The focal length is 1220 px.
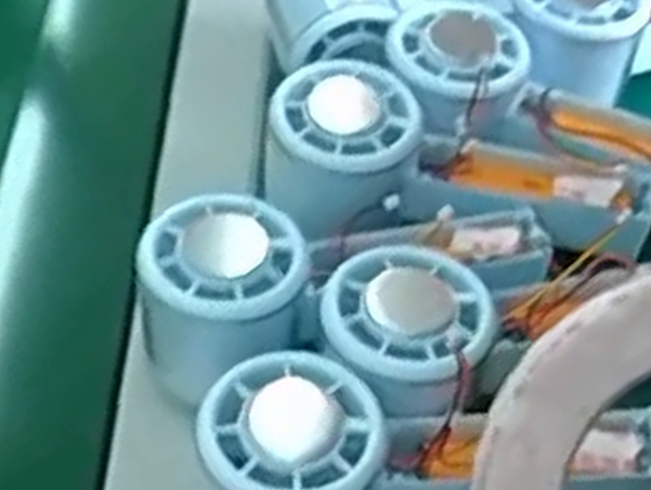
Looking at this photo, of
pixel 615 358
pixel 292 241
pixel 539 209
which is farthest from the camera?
pixel 539 209

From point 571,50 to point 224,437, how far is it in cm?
23.4

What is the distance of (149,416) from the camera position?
441 millimetres

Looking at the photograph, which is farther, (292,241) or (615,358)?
(292,241)

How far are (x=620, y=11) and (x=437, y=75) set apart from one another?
8.6 cm

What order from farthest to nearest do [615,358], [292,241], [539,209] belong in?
[539,209] > [292,241] > [615,358]

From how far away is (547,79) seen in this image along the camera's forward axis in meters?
0.503

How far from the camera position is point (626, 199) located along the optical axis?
1.556ft

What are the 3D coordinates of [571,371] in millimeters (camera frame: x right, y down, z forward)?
(62, 32, 304)

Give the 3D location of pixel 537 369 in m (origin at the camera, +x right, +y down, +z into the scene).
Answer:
(0.054, 0.031, 0.305)

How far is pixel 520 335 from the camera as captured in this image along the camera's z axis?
423mm

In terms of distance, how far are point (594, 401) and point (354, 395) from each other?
0.313ft

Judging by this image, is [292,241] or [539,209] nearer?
[292,241]

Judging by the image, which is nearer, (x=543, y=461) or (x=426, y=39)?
(x=543, y=461)

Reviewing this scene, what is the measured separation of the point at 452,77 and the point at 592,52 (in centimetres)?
6.7

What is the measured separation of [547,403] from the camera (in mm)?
305

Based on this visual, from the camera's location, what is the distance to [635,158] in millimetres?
486

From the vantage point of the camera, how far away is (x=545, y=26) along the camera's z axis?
0.503m

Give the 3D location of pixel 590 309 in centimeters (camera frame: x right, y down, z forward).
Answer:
(6.7, 1.6, 30.7)

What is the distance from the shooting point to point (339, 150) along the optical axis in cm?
45.3

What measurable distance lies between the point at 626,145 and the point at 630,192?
2.4 cm

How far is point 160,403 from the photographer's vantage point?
1.459ft

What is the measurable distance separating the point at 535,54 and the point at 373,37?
0.069 metres
